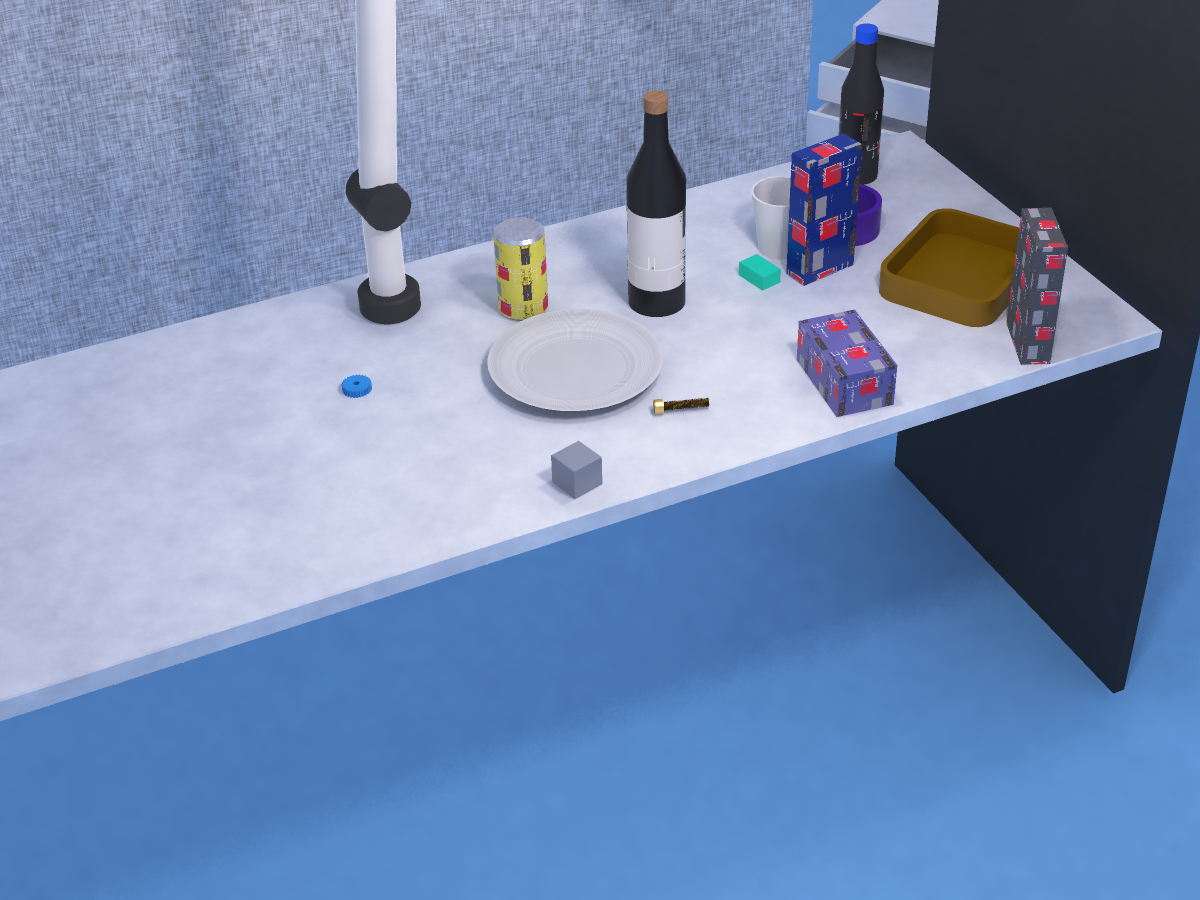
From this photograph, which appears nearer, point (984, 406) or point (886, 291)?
point (886, 291)

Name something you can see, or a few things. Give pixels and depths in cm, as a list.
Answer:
- bottle [864,102]: 261.5 cm
- can [521,268]: 239.1 cm

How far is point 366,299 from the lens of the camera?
2433 millimetres

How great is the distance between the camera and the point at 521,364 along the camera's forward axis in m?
2.36

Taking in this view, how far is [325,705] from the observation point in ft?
9.30

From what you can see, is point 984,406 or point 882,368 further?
point 984,406

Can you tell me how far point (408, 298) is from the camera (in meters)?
2.43

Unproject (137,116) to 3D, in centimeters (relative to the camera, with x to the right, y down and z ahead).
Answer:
(-64.9, -46.8, 261.9)

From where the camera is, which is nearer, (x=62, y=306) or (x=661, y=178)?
(x=661, y=178)

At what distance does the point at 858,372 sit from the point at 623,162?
3.004ft

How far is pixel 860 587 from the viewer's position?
9.886 feet

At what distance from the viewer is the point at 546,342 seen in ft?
7.86

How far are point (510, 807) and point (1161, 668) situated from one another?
3.345 ft

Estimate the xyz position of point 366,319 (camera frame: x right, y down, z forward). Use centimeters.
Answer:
(-30.7, -17.2, 245.6)

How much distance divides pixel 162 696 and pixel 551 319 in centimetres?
92.8

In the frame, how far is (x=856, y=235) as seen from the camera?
2.56 meters

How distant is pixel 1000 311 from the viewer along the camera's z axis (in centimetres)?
242.5

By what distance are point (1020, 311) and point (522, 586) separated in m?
1.04
